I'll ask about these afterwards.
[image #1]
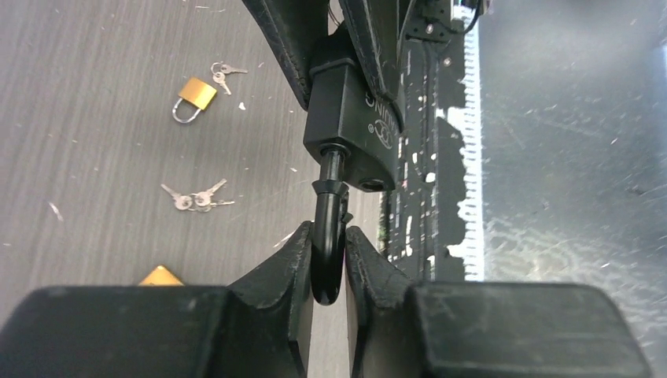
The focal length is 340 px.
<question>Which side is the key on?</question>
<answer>left</answer>
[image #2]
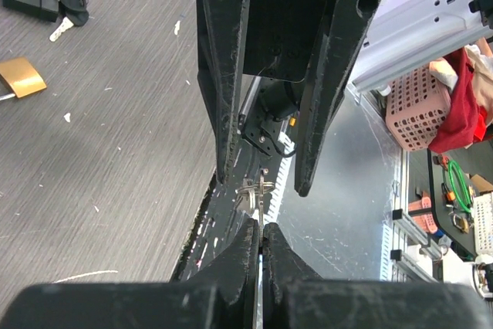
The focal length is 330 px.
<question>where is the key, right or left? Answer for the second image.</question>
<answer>left</answer>
